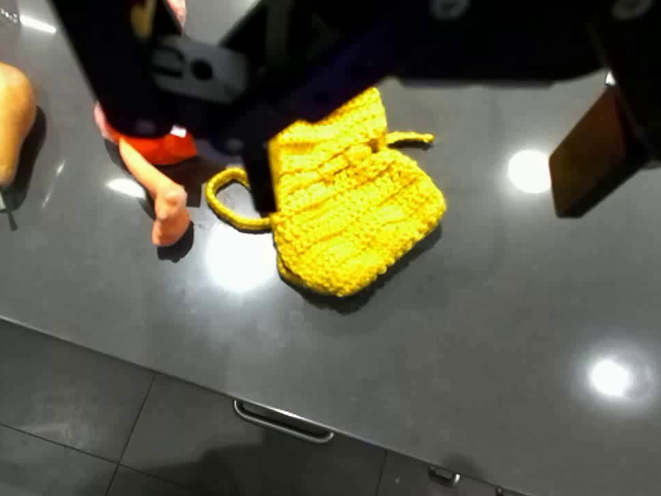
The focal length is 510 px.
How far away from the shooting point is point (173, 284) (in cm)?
37.4

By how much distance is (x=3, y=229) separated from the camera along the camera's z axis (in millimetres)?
365

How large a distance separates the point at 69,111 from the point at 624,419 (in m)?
0.497

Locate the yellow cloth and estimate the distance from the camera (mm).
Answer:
(358, 213), 381 mm

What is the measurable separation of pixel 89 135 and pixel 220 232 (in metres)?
0.130

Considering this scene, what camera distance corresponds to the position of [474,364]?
39.5 centimetres

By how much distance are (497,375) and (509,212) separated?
0.440ft

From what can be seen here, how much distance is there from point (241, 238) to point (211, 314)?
0.063 metres

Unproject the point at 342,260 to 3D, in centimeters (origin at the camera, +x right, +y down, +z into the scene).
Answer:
(0.9, 0.9, 37.2)

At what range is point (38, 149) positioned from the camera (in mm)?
383

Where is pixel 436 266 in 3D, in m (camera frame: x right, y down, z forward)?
(0.085, 0.015, 0.411)

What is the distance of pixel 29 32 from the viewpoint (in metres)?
0.405

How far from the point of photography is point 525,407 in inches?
15.45

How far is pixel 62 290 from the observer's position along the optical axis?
36.1 cm

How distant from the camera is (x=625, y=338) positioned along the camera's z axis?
1.368 ft
